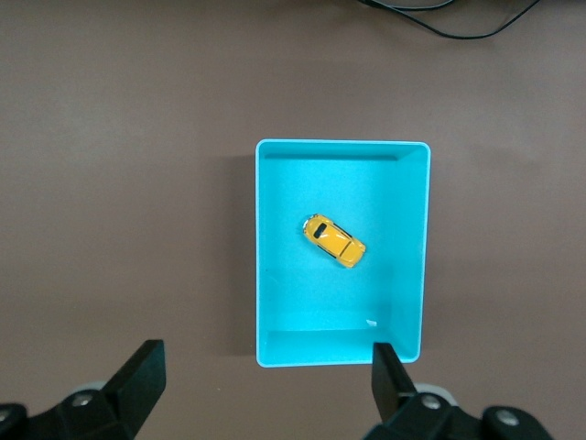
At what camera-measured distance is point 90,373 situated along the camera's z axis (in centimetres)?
58.3

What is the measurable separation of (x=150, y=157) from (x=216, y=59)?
186mm

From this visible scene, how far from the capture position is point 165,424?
60.1 centimetres

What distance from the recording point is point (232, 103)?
1.841ft

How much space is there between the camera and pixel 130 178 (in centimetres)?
56.0

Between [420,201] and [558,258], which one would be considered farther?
[558,258]

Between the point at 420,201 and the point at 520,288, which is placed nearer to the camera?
the point at 420,201

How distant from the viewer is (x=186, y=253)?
1.894 ft

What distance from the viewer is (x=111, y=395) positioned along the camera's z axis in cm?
11.3

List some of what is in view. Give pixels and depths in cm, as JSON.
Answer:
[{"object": "car", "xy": [333, 242], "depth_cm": 54.4}, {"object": "bin", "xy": [341, 144], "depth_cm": 48.9}]

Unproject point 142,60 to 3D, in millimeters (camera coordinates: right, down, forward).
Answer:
(-237, -250, 545)

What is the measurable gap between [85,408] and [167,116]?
52.3cm

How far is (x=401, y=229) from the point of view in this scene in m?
0.56

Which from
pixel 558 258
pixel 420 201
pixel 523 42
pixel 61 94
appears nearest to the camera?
pixel 420 201

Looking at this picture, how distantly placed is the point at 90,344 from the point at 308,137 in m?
0.49

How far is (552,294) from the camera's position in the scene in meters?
0.63

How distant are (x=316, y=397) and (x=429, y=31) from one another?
2.119 ft

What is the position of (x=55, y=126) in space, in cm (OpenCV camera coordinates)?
(-37.2, -14.6, 54.4)
